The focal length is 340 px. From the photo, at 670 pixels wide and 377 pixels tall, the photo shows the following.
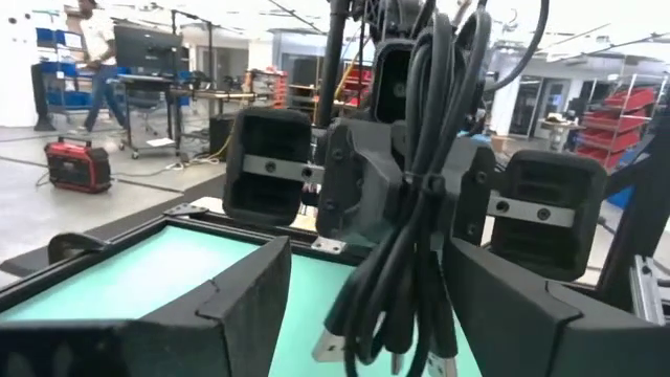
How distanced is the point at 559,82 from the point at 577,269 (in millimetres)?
5459

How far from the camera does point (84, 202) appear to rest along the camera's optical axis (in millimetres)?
2566

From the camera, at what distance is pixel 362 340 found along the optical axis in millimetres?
104

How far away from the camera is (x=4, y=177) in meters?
2.844

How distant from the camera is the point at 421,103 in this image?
0.359ft

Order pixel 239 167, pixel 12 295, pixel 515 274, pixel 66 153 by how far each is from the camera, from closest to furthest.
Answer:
pixel 515 274
pixel 239 167
pixel 12 295
pixel 66 153

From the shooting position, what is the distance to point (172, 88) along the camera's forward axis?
3.904m

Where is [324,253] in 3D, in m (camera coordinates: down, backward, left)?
(0.101, -0.554, 0.023)

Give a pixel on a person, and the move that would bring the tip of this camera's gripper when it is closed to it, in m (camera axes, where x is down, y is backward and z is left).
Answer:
(99, 47), offset (-1.786, -4.001, 2.931)

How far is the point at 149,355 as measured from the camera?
38 mm

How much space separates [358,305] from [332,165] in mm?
71

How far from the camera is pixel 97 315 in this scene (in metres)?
0.386

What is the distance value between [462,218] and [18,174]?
13.187 feet

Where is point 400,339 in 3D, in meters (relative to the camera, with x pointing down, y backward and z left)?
(0.047, -0.107, -0.020)

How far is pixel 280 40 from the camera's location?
4930 millimetres

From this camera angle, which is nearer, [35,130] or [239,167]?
[239,167]

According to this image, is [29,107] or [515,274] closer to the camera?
[515,274]
